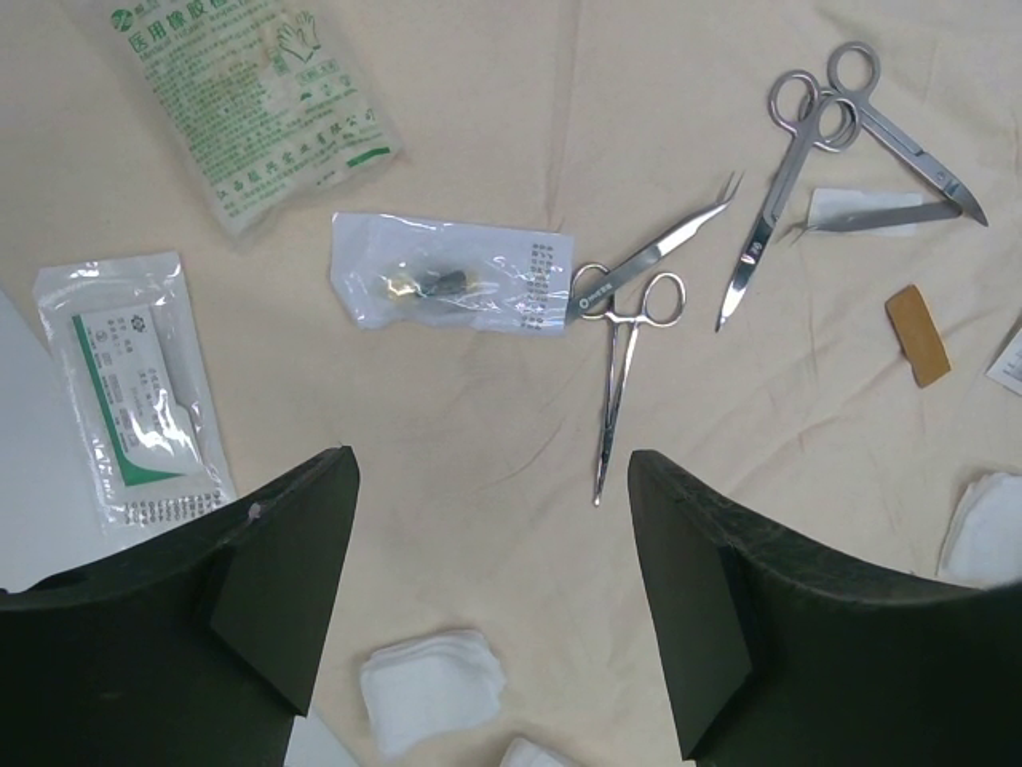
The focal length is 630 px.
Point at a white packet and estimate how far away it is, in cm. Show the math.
Position in the image: (118, 323)
Edge pixels: (74, 407), (204, 375)
Span in pixels = sqrt((204 - 74)^2 + (407 - 375)^2) = 134 px
Physical span: about 5.8 cm
Depth = focal length * physical span / span in pixels = 630 * 5.8 / 134 = 27.3 cm
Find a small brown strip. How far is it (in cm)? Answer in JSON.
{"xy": [906, 307], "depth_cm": 35.2}
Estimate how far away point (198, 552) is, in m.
0.085
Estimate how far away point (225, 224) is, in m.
0.259
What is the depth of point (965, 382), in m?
0.370
